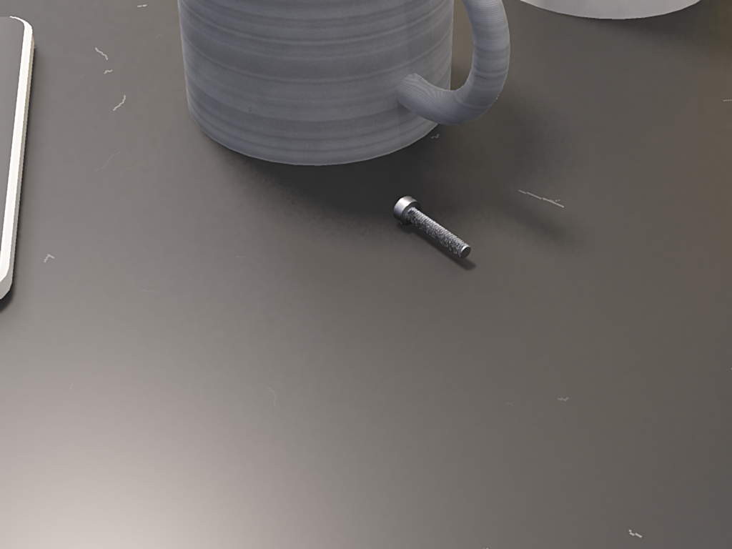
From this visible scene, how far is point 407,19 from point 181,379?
4.95 inches

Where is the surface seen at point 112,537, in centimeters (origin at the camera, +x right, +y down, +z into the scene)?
(-5.5, 5.7, 29.1)

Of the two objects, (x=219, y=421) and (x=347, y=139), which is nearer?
(x=219, y=421)

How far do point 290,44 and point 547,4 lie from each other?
13.6 centimetres

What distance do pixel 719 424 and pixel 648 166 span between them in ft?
0.355

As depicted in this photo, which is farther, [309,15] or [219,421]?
[309,15]

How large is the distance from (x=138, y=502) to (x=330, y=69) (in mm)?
143

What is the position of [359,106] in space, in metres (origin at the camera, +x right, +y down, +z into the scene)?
(-0.002, -0.049, 0.392)

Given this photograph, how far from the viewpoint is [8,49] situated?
441 millimetres

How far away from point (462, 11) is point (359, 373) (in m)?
0.192

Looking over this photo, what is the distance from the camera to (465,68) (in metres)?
0.447

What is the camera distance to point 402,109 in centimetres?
40.1

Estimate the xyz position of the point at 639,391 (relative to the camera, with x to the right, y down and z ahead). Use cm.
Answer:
(6.6, 2.8, 32.6)

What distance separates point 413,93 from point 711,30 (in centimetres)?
13.4

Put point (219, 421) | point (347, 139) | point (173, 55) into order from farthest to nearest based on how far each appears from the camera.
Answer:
point (173, 55) > point (347, 139) > point (219, 421)

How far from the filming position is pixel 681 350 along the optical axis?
1.107 ft

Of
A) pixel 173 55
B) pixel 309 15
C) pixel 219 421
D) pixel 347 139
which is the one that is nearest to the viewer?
pixel 219 421

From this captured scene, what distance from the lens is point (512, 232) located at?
0.376 m

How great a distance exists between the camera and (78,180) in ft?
1.302

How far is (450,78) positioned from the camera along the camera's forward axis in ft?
1.451

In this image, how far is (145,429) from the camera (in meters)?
0.316

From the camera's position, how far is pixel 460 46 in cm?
45.9

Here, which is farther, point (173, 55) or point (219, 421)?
point (173, 55)
